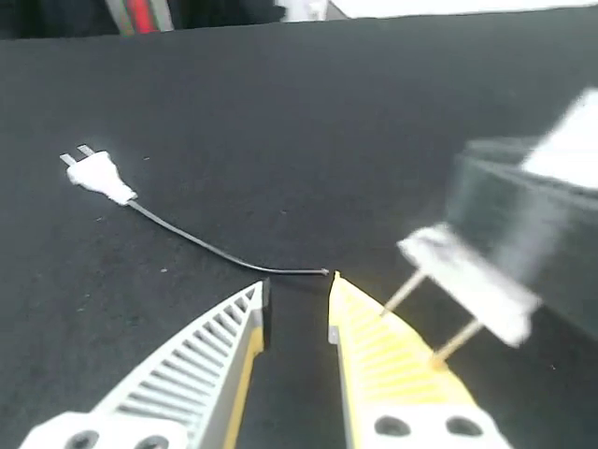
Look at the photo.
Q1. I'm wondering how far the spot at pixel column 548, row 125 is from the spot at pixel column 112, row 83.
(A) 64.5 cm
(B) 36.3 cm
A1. B

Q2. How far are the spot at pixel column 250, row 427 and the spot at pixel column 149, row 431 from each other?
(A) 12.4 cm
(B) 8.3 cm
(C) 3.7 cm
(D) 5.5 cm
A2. A

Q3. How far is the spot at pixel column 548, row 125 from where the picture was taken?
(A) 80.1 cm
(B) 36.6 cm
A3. B

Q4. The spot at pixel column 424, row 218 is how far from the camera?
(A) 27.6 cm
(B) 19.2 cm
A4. A

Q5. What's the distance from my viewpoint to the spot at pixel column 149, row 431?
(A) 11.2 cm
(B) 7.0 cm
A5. B

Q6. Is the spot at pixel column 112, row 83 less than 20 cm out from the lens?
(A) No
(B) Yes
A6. A

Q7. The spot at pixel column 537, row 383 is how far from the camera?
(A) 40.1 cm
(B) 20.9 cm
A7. B

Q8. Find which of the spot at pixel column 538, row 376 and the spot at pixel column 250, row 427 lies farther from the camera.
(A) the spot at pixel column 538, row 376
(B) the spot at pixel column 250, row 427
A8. A

